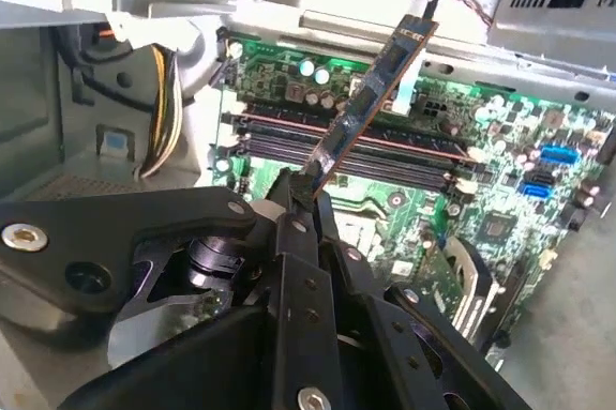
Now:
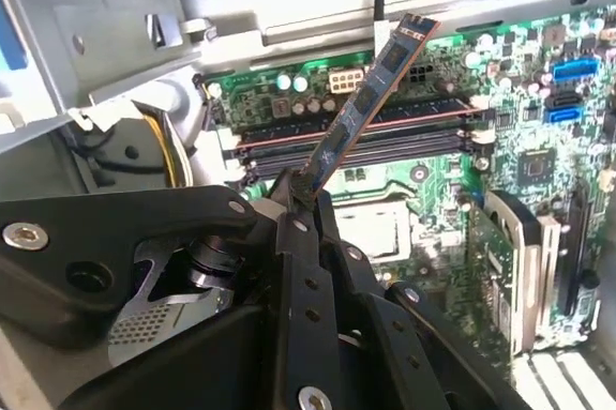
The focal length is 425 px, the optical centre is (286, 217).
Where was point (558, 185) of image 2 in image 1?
[508, 250]
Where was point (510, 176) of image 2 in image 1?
[472, 228]
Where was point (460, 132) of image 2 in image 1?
[446, 174]
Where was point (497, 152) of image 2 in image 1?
[470, 204]
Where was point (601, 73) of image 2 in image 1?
[576, 166]
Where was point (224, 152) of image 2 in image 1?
[223, 114]
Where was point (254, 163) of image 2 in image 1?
[248, 135]
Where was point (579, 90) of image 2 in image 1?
[554, 174]
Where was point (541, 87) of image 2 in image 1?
[528, 160]
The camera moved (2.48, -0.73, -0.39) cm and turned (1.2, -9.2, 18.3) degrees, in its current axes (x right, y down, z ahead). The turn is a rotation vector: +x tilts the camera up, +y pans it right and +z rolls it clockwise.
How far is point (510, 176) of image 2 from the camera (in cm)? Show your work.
Match in image 1: (472, 228)
Lens distortion: small
Without the rotation = (472, 228) rotated by (-1.2, 9.2, -18.3) degrees = (554, 162)
Parallax in x = 554 - 510 = 44 px
Pixels from centre = 554 - 286 = 268 px
Depth = (focal length · move right - pixels from centre · move ahead) / parallax = (425 · 2.48 - 268 · (-0.39)) / 44 = (1054 - (-104.52)) / 44 = 1158.52 / 44 = 26.3 cm
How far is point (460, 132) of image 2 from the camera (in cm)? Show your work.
Match in image 1: (446, 174)
Lens distortion: small
Without the rotation = (446, 174) rotated by (-1.2, 9.2, -18.3) degrees = (505, 117)
Parallax in x = 505 - 460 = 45 px
Pixels from centre = 505 - 286 = 219 px
Depth = (focal length · move right - pixels from centre · move ahead) / parallax = (425 · 2.48 - 219 · (-0.39)) / 45 = (1054 - (-85.41)) / 45 = 1139.41 / 45 = 25.3 cm
